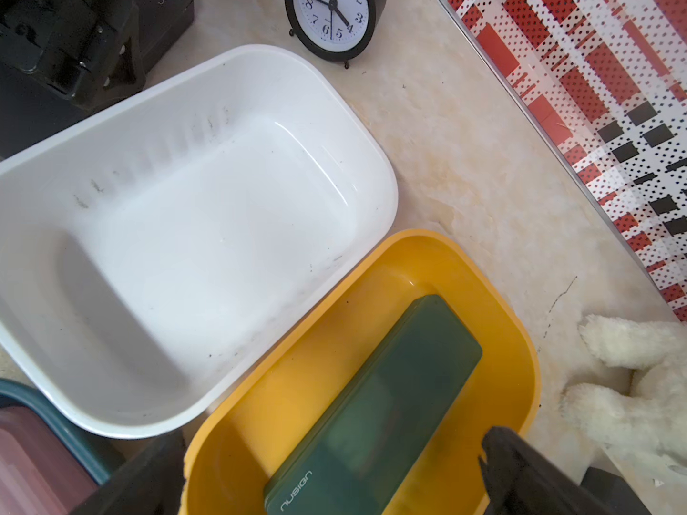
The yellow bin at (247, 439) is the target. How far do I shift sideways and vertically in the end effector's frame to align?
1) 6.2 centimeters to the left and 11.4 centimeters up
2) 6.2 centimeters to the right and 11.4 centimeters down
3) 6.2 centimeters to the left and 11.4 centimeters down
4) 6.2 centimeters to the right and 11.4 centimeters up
3) 6.2 centimeters to the left and 11.4 centimeters down
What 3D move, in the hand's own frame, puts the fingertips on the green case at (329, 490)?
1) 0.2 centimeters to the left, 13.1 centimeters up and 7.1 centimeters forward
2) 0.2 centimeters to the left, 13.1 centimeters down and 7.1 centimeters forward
2) 0.2 centimeters to the left, 13.1 centimeters down and 7.1 centimeters forward
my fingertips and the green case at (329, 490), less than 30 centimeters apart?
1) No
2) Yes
2) Yes
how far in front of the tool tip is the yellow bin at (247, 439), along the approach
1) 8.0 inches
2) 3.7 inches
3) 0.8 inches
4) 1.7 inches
2) 3.7 inches
